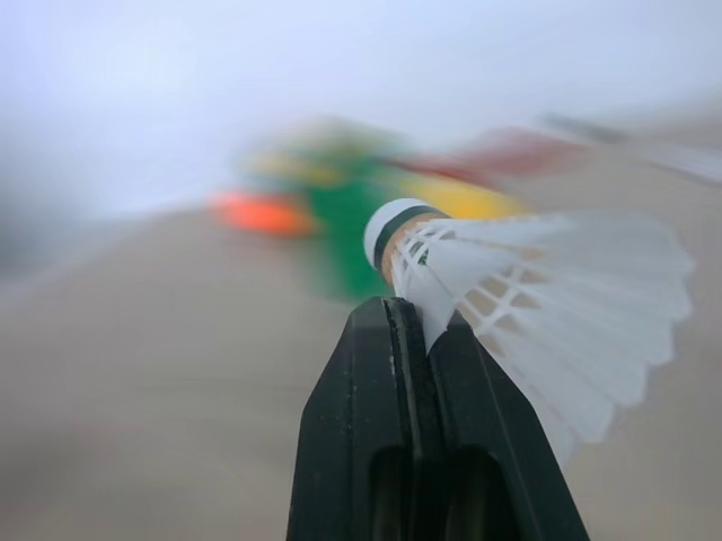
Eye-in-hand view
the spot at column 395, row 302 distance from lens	82mm
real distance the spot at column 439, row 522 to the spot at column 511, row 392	21mm
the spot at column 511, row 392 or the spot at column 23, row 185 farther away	The spot at column 23, row 185
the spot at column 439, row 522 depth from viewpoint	62mm
